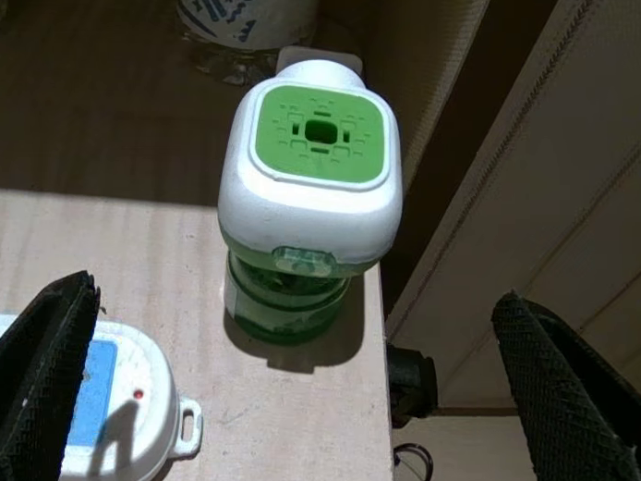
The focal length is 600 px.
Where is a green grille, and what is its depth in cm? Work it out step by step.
Position in the image: (320, 126)
Edge pixels: (257, 123), (384, 144)
Apparent size = sqrt((384 - 257)**2 + (144 - 123)**2) = 129 px
Physical size ~ 3.7 cm
Distance from the camera = focal length * physical size / apparent size = 600 * 3.7 / 129 = 17.2 cm
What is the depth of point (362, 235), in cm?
16.6
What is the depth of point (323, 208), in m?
0.162
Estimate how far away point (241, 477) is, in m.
0.205
